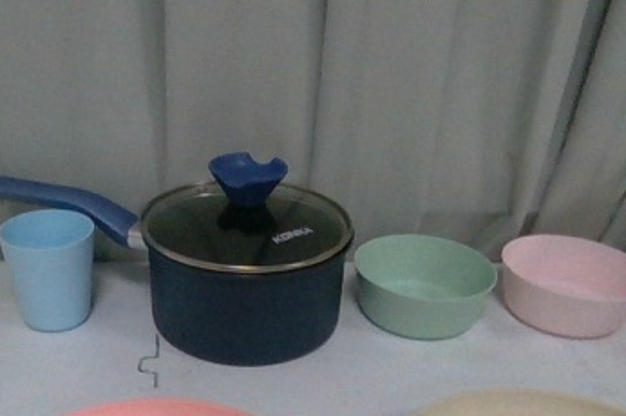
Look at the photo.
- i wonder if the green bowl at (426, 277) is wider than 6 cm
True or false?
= true
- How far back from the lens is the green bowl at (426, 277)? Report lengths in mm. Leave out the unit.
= 663
